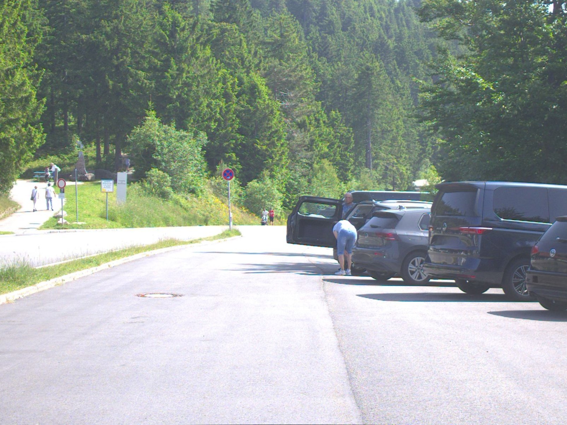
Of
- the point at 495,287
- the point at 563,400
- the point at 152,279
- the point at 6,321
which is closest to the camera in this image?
the point at 563,400

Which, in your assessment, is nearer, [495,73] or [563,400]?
[563,400]

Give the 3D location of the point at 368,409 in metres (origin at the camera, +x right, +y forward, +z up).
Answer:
(0.61, 8.64, -1.40)

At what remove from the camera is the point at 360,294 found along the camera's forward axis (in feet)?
65.7

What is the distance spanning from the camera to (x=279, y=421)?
8.31m

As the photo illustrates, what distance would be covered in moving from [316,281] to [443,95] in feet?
61.6

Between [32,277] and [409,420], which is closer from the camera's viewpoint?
[409,420]

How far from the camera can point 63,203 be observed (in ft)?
260

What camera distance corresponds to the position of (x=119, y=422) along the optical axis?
8157mm

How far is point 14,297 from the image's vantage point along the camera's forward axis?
57.9ft

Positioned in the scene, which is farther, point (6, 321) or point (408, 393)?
point (6, 321)

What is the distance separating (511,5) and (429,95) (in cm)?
967

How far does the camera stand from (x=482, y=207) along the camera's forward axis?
19.0 m

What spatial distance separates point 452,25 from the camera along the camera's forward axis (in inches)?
1598

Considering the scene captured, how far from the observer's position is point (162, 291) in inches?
790

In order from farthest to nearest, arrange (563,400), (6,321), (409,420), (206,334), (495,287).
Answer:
1. (495,287)
2. (6,321)
3. (206,334)
4. (563,400)
5. (409,420)

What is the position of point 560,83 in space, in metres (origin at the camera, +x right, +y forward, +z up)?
(6.84, 29.94, 3.16)

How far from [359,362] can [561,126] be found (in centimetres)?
1882

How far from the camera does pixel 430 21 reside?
3934cm

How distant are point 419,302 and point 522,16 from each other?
48.0 feet

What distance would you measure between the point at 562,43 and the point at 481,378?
68.4ft

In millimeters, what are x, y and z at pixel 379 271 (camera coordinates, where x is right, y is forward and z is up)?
(1874, 23670, -1133)

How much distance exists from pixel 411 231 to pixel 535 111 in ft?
29.1
